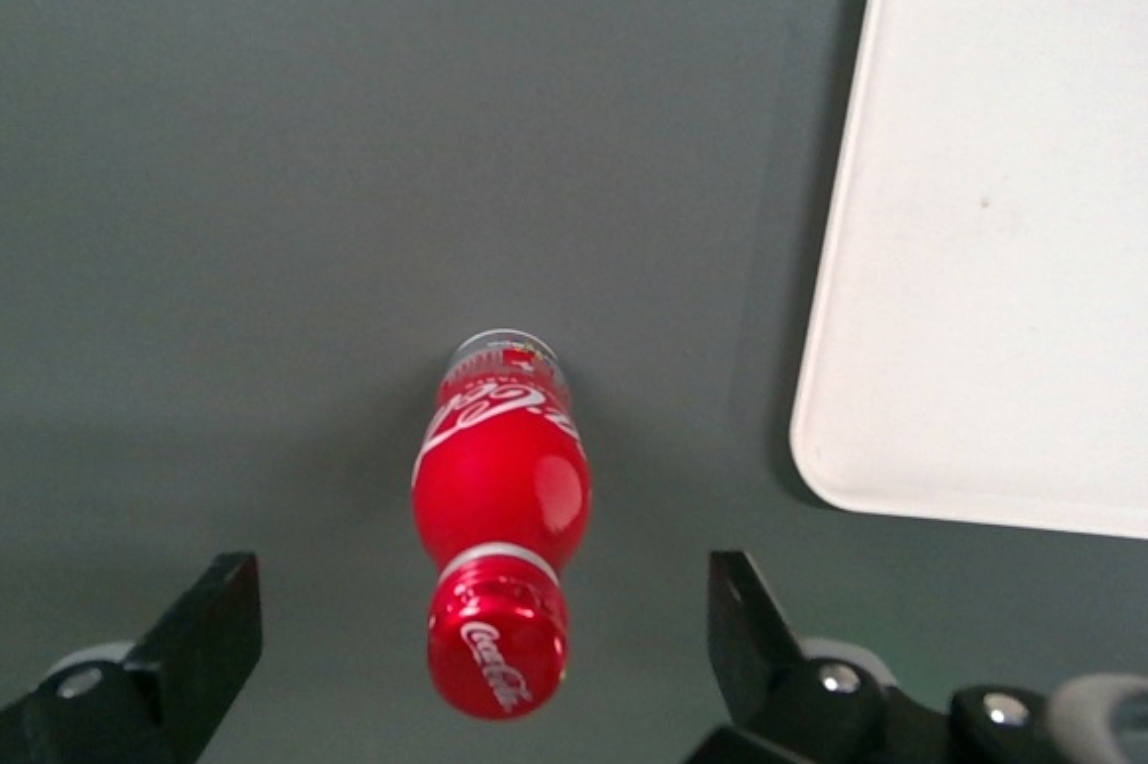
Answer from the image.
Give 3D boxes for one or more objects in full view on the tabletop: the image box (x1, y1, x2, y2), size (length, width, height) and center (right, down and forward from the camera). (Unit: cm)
- red Coca-Cola bottle: [412, 331, 590, 718], [4.8, 4.6, 16.8], [-2.2, 2.3, 24.1] cm

